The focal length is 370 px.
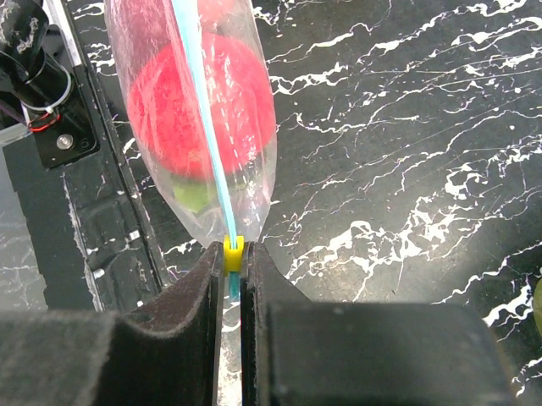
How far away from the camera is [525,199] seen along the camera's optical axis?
396 mm

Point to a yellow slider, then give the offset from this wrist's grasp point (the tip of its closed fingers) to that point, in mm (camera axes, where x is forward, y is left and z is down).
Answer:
(233, 251), offset (-15, -1, -1)

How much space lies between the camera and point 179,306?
7.9 cm

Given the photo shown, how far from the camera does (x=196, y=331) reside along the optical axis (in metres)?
0.063

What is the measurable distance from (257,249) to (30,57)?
13.82 inches

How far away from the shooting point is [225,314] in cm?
37.1

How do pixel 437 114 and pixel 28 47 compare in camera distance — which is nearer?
pixel 28 47

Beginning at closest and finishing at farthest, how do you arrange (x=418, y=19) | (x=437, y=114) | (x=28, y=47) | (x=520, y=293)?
(x=28, y=47)
(x=520, y=293)
(x=437, y=114)
(x=418, y=19)

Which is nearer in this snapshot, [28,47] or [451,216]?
[28,47]

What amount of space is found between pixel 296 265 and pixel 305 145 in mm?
136

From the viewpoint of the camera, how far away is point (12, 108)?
1.410 ft

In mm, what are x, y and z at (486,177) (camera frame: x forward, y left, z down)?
(404, -232, -28)

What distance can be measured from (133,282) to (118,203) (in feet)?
0.300

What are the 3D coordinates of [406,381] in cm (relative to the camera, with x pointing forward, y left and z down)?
(3.0, -1.1, 1.5)

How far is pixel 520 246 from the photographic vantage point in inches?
15.04

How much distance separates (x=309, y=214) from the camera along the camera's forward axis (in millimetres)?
398

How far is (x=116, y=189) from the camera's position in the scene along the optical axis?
414mm

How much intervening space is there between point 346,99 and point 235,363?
0.314m
